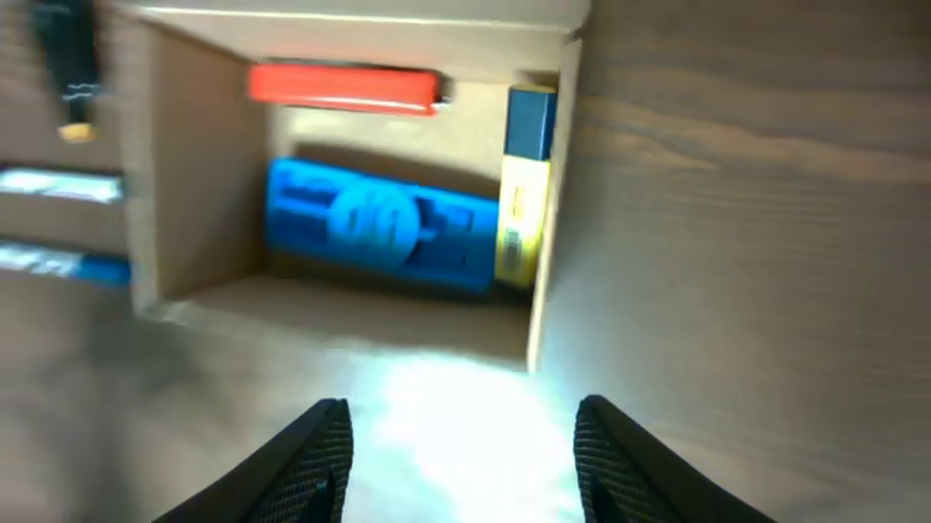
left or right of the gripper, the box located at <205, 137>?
Left
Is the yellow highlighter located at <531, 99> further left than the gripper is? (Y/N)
N
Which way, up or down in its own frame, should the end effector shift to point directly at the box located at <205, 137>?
Up
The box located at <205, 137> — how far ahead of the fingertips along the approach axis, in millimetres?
182 mm
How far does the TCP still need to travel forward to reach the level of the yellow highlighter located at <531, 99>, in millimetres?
161 mm
